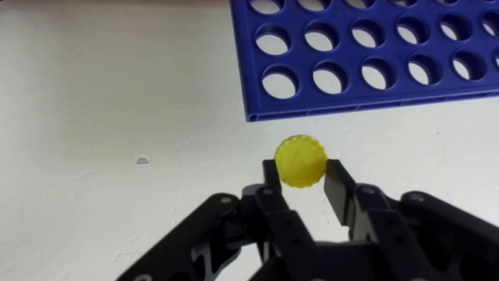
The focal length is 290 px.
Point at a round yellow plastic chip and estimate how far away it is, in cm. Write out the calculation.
Position in the image: (300, 156)
Edges: (294, 135), (308, 186)
Apparent span = sqrt((308 - 294)**2 + (186 - 135)**2) = 53 px
Actual span ~ 3.2 cm
Depth = focal length * actual span / apparent span = 290 * 3.2 / 53 = 17.5 cm
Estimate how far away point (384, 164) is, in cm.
43.7
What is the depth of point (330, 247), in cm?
9.4
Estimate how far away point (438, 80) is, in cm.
20.1
